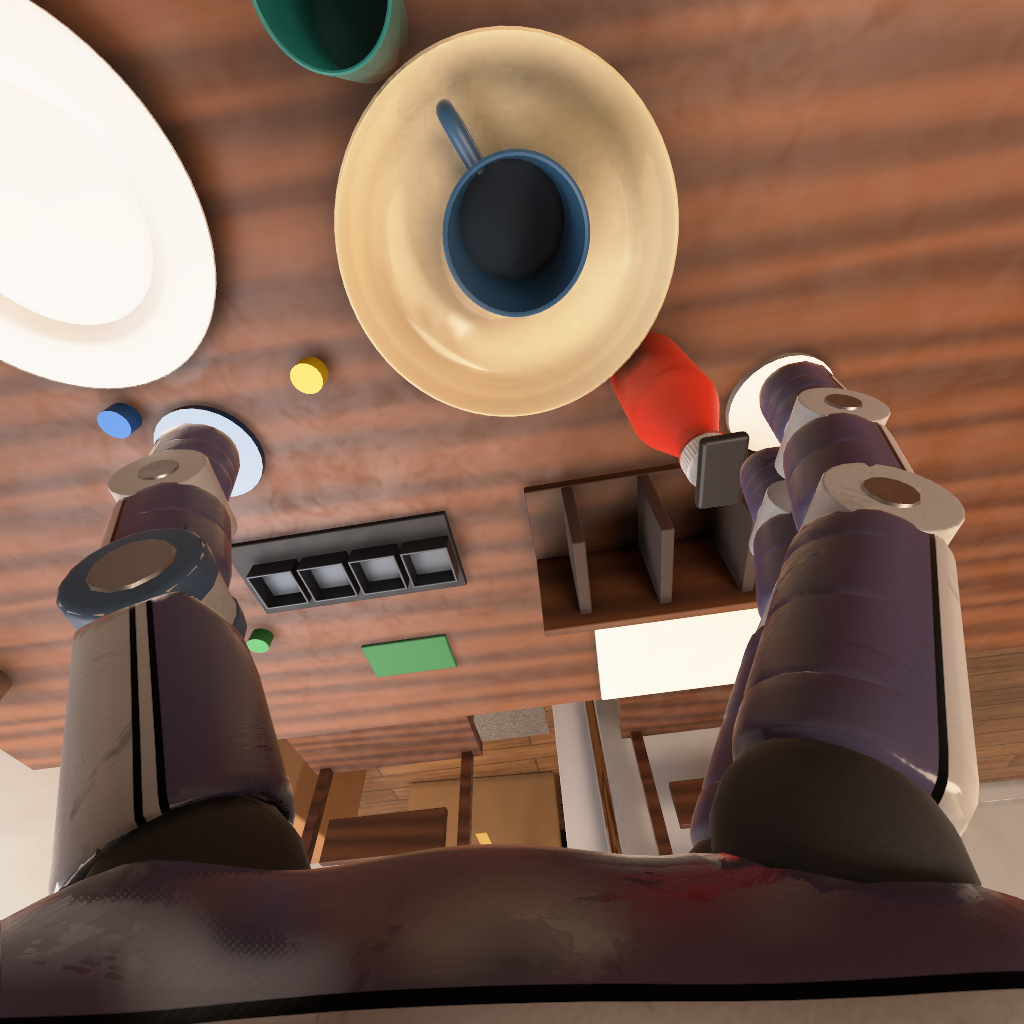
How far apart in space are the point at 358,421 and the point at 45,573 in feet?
1.461

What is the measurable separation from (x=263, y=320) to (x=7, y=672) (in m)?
0.682

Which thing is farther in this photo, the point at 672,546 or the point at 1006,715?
the point at 1006,715

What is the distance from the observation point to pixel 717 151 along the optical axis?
1.176 feet

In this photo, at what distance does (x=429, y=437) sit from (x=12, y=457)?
0.416 m

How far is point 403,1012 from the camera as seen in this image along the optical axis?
0.024m

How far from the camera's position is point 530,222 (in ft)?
1.214

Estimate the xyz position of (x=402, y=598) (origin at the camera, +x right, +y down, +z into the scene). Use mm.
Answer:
(-140, 110, 622)

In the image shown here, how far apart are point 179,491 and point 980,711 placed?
3.186m

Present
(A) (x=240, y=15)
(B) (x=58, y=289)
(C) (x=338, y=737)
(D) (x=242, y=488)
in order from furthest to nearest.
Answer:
(C) (x=338, y=737), (D) (x=242, y=488), (B) (x=58, y=289), (A) (x=240, y=15)

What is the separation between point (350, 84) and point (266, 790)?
43.0cm

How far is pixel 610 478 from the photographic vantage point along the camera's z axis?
512 millimetres

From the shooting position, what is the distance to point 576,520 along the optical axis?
0.466m

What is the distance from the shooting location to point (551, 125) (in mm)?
333

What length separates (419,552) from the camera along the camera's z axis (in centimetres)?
53.8

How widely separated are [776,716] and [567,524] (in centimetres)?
43.4

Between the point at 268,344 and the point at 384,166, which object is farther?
the point at 268,344

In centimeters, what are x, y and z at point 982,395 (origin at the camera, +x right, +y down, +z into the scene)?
(46.4, -11.5, 48.1)

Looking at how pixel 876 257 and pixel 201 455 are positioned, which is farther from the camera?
pixel 876 257

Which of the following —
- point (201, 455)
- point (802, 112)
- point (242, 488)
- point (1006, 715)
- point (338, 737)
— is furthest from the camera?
point (1006, 715)

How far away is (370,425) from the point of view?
47.9cm

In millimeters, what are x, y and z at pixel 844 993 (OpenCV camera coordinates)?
(18, 26, 26)

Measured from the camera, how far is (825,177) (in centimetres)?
37.0
